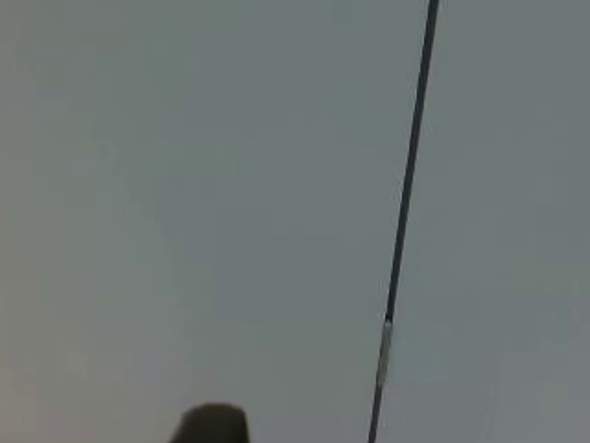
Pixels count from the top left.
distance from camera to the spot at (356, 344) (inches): 21
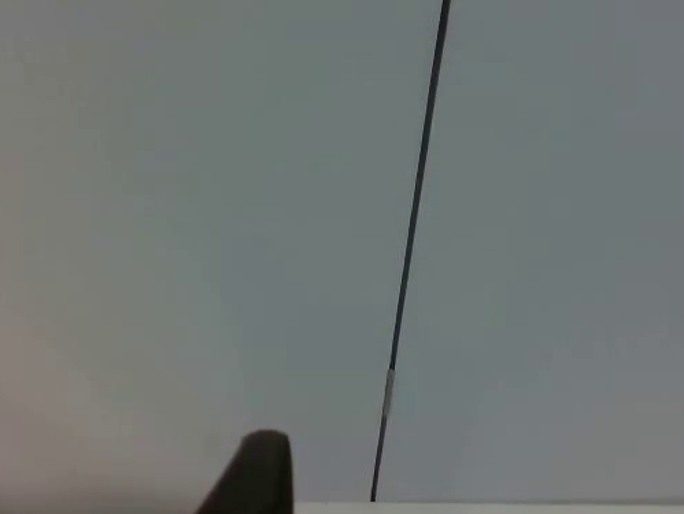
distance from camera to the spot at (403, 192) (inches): 18
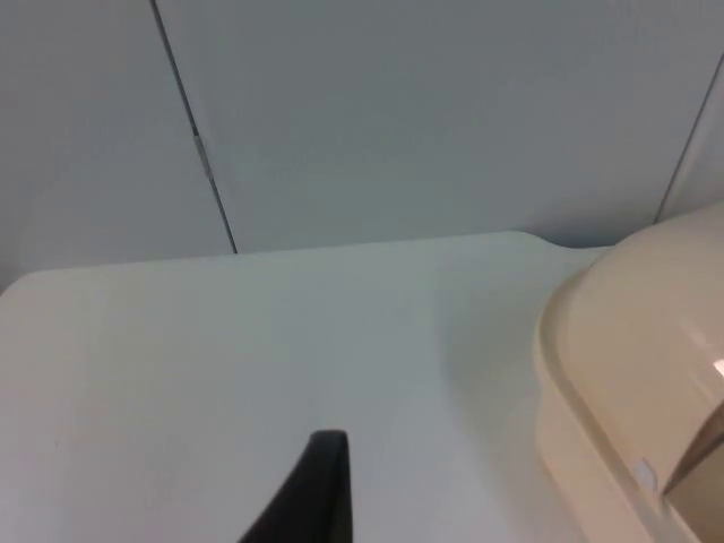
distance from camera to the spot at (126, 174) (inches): 22
